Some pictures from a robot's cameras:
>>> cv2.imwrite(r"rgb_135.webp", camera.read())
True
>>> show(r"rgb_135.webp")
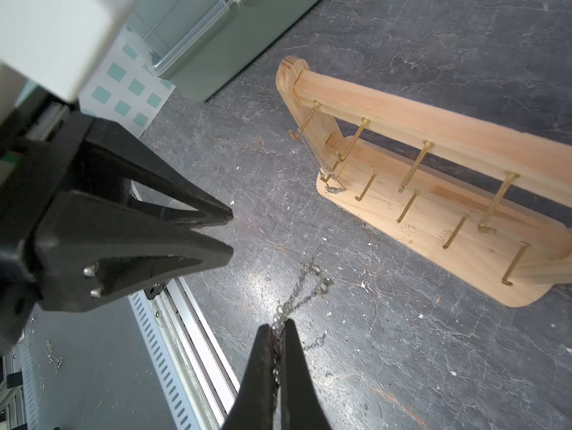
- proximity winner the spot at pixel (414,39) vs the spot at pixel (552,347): The spot at pixel (552,347)
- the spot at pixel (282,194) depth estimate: 37.8 centimeters
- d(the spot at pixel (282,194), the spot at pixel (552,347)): 31.9 centimeters
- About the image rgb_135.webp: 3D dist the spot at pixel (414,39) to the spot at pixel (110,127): 40.7 centimeters
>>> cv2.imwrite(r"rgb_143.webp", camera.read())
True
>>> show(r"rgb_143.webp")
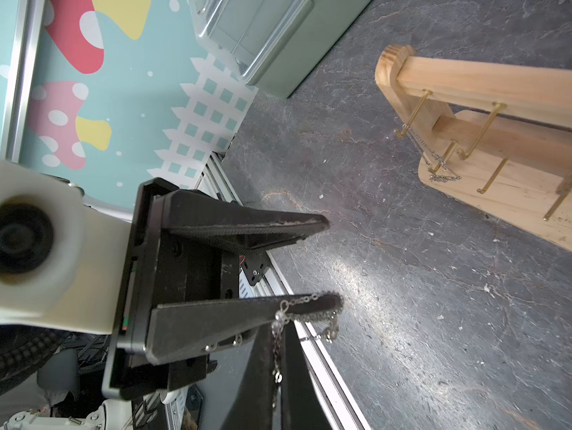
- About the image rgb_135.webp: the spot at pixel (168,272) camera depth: 12.8 centimeters
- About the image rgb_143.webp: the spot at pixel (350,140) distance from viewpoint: 39.9 centimeters
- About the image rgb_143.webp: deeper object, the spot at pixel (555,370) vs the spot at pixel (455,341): The spot at pixel (455,341)
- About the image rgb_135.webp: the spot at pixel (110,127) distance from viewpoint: 10.8 centimeters
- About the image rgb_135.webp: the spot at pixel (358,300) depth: 30.4 centimeters
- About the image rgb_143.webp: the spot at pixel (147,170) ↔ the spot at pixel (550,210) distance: 75.0 centimeters
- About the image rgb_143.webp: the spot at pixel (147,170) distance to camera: 64.7 centimeters
